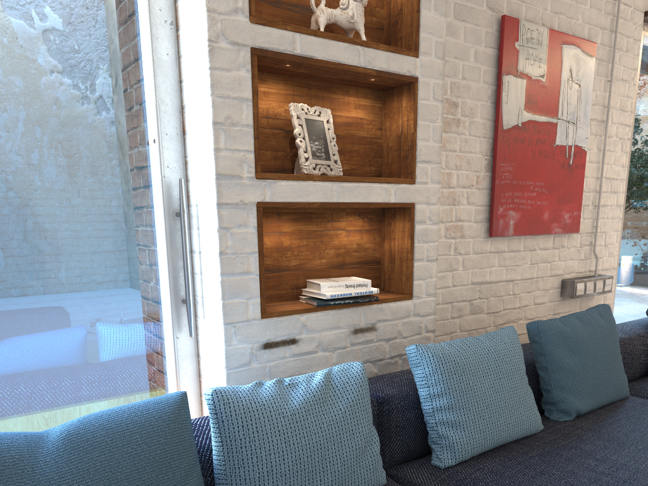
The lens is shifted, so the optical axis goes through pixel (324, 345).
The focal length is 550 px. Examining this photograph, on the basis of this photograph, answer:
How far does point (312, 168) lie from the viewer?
1.88 meters

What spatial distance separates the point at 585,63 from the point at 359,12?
5.07ft

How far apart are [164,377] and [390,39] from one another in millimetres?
1501

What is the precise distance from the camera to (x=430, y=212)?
7.09ft

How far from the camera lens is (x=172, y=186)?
5.81 feet

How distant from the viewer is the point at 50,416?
1.74 metres

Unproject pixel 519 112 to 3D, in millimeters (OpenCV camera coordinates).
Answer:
(912, -1085, 2569)

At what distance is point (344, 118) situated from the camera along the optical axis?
6.75ft

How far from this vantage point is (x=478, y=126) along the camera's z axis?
248cm

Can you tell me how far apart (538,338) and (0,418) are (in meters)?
1.90

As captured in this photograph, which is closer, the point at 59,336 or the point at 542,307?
the point at 59,336

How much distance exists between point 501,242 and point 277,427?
1.77 meters

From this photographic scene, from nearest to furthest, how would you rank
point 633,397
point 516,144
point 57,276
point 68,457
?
point 68,457
point 57,276
point 633,397
point 516,144

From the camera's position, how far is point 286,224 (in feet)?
6.55

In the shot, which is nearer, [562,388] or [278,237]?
[278,237]

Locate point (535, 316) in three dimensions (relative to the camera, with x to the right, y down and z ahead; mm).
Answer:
(1143, -158, 2988)

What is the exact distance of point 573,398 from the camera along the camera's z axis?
85.3 inches

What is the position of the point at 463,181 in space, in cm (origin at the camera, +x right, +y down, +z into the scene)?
(63, -74, 248)

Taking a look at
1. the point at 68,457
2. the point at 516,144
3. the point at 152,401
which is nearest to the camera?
the point at 68,457

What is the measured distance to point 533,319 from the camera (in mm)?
2983

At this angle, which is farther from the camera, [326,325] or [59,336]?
[326,325]

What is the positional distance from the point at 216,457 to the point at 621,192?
2997mm

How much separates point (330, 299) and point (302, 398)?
571 mm
